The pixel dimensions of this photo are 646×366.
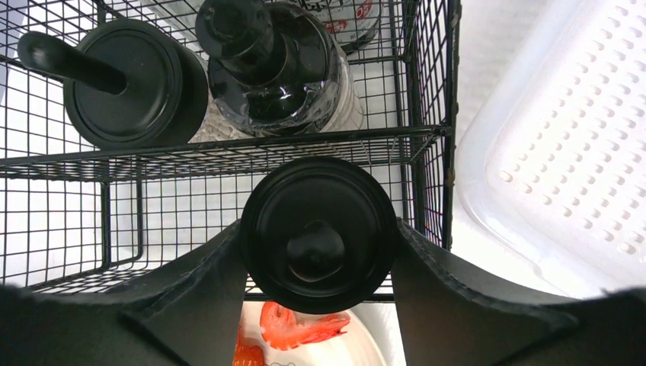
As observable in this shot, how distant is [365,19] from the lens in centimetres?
19.6

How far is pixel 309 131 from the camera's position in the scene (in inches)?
5.62

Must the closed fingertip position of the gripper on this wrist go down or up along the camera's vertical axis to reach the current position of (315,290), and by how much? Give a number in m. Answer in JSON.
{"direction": "down", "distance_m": 0.021}

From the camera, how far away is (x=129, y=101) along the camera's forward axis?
14.7 centimetres

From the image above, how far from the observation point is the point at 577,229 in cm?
24.2

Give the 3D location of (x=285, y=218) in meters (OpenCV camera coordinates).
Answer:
(-0.014, 0.012, 0.123)

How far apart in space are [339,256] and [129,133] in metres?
0.110

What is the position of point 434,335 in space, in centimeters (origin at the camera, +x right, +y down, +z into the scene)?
(3.0, 4.0, 8.7)

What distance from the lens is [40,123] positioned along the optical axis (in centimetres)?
33.4

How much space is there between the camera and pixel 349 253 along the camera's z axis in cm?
12.1

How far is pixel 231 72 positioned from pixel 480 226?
8.77 inches

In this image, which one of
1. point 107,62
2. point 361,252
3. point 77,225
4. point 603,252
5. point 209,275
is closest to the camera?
point 209,275

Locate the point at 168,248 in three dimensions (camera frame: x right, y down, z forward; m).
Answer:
(-0.144, 0.058, 0.305)

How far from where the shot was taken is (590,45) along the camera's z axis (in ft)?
0.794

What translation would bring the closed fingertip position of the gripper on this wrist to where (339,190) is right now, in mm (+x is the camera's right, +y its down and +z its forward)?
(7, -16, -27)

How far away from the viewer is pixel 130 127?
147 millimetres

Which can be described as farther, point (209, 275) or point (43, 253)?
point (43, 253)

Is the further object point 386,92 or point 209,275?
point 386,92

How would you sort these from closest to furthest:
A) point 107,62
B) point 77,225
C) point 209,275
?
1. point 209,275
2. point 107,62
3. point 77,225

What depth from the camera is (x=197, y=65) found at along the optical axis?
0.535 feet

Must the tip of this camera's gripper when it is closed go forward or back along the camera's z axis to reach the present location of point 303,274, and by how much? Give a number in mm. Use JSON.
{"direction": "back", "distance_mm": 33}

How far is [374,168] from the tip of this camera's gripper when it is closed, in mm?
132

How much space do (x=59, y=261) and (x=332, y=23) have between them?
0.351m

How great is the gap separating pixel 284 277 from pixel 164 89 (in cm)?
9.9

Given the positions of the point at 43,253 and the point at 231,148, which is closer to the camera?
the point at 231,148

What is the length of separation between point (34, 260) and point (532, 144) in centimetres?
47.5

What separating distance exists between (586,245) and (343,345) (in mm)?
200
